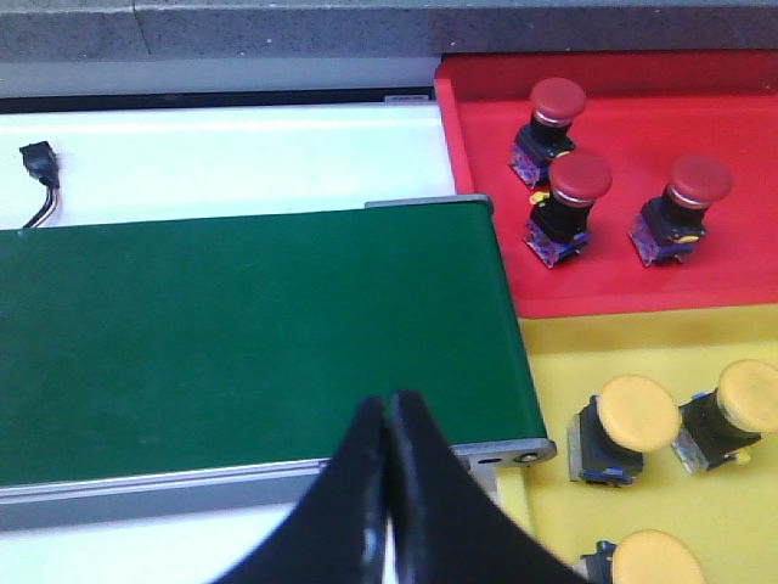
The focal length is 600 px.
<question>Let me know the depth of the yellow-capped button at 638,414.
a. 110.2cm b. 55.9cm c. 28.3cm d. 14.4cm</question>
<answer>c. 28.3cm</answer>
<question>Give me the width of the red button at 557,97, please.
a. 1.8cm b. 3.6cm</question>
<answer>b. 3.6cm</answer>
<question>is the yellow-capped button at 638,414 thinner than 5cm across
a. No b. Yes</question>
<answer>b. Yes</answer>
